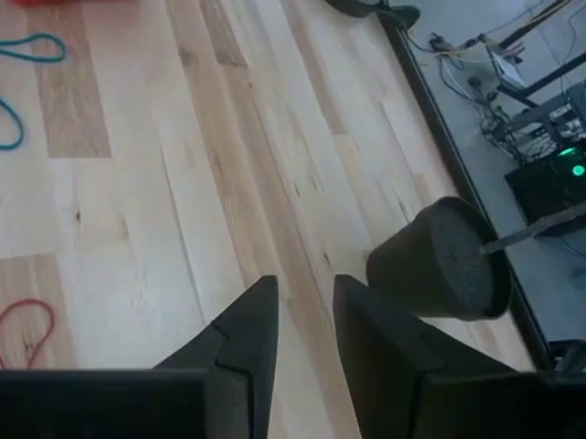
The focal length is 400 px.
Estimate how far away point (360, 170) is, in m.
0.493
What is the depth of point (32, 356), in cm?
24.6
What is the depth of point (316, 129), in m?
0.477
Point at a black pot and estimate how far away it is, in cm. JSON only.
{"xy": [429, 268], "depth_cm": 35.2}
